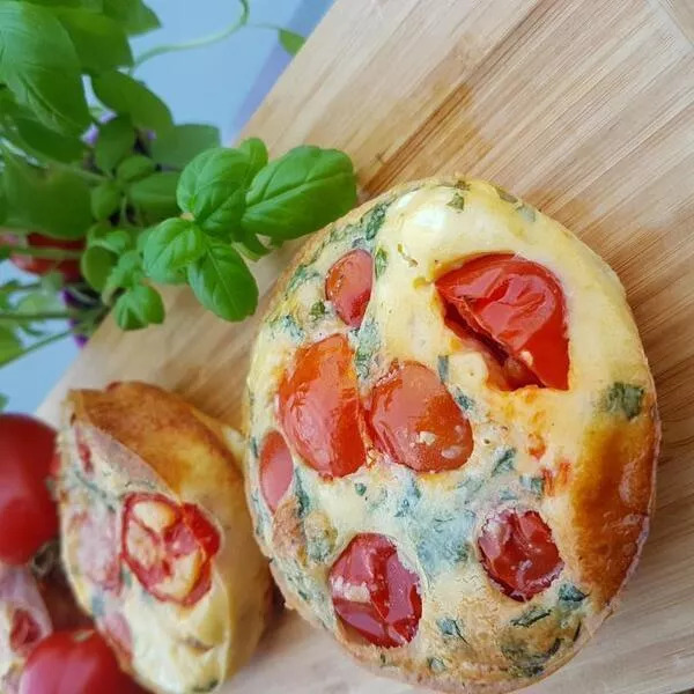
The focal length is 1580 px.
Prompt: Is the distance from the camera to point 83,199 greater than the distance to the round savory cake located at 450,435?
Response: yes

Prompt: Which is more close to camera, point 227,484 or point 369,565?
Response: point 369,565

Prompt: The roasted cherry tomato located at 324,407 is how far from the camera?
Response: around 318 millimeters

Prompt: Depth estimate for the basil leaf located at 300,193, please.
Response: around 338 millimeters

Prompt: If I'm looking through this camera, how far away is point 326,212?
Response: around 343 millimeters

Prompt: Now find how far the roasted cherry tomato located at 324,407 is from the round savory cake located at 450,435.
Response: around 29 millimeters

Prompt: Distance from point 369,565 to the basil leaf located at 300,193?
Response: around 80 millimeters

